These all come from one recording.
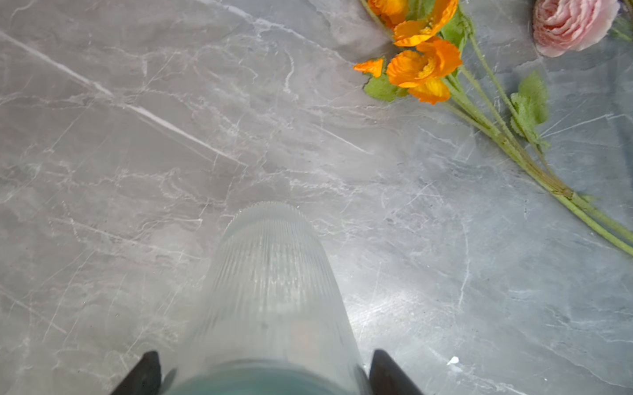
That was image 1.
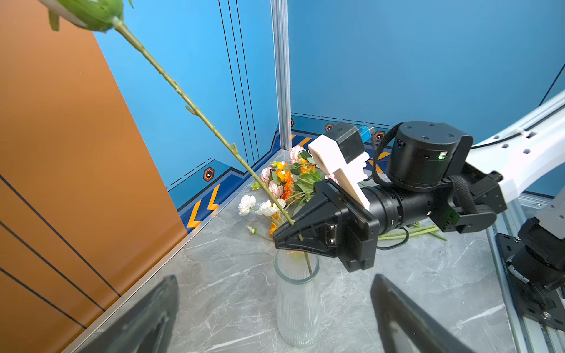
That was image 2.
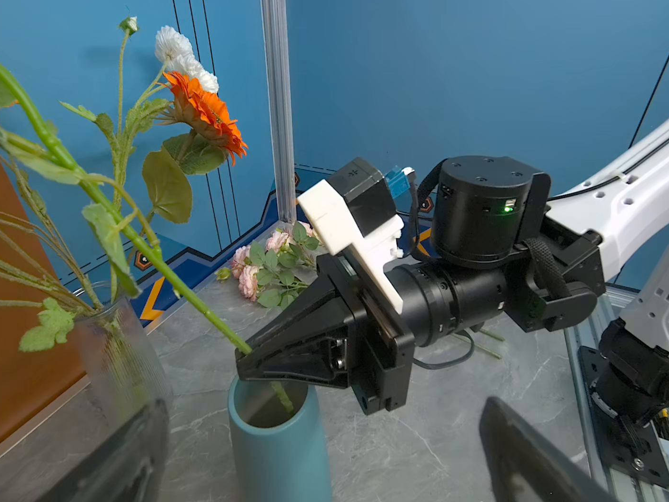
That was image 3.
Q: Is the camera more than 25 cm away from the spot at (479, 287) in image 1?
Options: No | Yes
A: Yes
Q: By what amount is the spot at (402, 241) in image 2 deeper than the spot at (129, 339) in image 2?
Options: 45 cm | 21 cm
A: 45 cm
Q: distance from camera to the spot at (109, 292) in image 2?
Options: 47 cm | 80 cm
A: 47 cm
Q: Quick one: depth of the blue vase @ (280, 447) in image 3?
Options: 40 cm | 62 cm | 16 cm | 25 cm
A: 25 cm
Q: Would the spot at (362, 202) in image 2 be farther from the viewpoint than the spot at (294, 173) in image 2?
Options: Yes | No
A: No
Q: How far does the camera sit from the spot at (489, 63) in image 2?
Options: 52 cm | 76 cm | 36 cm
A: 52 cm
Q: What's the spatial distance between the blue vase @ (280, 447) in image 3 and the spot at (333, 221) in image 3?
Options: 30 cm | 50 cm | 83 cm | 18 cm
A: 18 cm
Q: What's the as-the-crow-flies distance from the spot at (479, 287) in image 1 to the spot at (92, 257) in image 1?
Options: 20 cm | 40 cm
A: 40 cm
